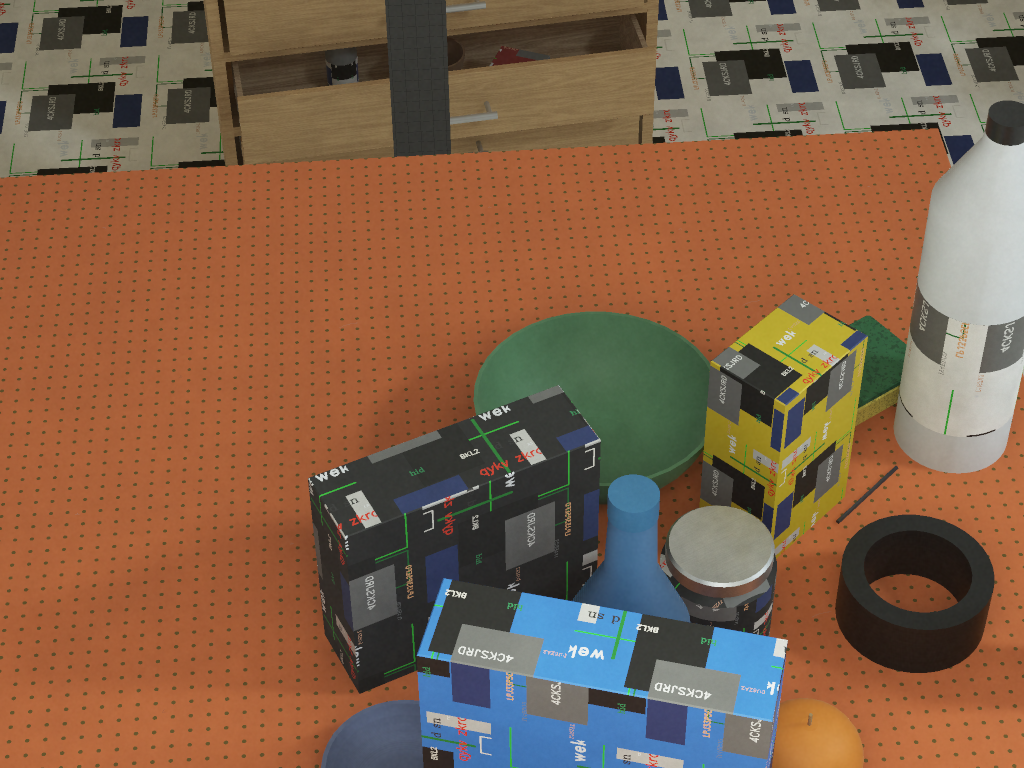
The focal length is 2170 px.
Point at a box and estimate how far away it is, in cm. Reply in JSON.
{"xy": [783, 419], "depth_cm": 149.4}
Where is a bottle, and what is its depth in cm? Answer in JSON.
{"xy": [968, 307], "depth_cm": 155.1}
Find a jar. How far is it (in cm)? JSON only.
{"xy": [722, 568], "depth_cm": 147.0}
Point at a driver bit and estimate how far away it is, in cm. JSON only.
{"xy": [866, 494], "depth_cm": 164.9}
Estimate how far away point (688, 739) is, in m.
1.18
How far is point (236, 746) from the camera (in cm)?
149.1
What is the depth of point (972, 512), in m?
1.64
